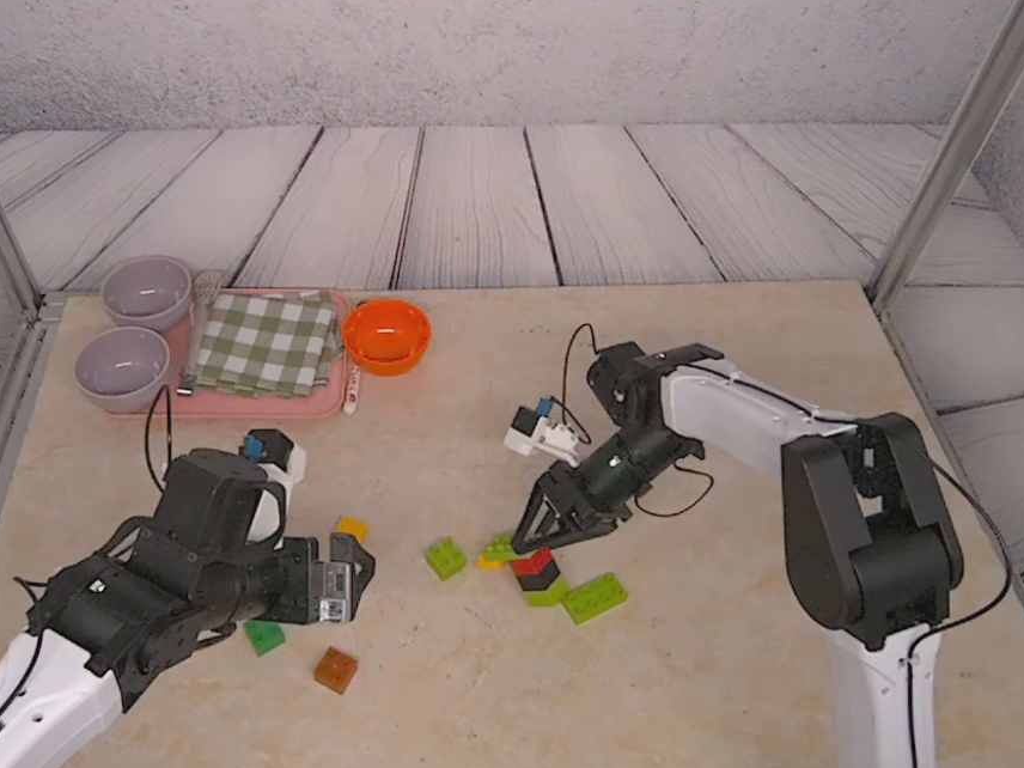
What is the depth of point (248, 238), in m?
1.208
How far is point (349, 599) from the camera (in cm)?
68.4
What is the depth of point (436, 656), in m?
0.908
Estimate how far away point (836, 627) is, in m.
0.585
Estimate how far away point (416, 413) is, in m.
1.114
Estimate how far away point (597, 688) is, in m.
0.889
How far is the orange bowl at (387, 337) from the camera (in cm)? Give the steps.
Edges: (342, 337), (432, 337)
Actual size ≈ 11.4 cm
Size in pixels = 432 − 342 = 90 px
Focal length ≈ 900 px
Depth = focal length × actual size ÷ size in pixels = 900 × 11.4 ÷ 90 = 114.0 cm
